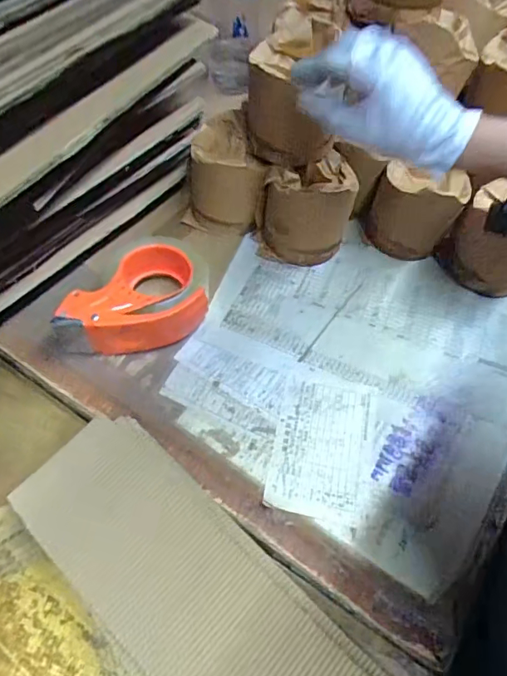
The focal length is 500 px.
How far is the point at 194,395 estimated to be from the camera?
1.754 ft

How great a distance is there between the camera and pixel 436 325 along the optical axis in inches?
23.74

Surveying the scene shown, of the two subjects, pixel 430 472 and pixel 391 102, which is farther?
pixel 430 472

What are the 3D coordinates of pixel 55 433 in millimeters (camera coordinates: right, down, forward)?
(-202, 97, 510)

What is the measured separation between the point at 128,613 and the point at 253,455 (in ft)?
0.578

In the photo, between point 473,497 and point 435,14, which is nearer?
point 473,497

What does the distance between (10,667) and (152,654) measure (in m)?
0.117

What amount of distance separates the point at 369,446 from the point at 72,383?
31.8 cm

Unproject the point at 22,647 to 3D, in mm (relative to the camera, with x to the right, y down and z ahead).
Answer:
(-186, 250, 404)

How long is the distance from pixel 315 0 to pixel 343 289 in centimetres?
36.8

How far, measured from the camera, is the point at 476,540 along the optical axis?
46.1 centimetres

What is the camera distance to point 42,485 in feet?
1.471

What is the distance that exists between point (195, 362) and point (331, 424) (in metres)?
0.162

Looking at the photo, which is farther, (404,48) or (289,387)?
(289,387)

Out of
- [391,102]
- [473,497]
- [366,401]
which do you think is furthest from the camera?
[366,401]

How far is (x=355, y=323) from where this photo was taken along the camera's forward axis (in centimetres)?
59.8

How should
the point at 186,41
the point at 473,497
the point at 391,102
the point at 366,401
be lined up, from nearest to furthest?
the point at 391,102 → the point at 473,497 → the point at 366,401 → the point at 186,41

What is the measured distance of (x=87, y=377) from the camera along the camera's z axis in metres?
0.537

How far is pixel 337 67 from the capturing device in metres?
0.433

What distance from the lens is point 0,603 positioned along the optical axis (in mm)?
421

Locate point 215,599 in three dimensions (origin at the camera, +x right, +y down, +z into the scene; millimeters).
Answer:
(-31, 212, 406)

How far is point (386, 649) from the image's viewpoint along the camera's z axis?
419mm
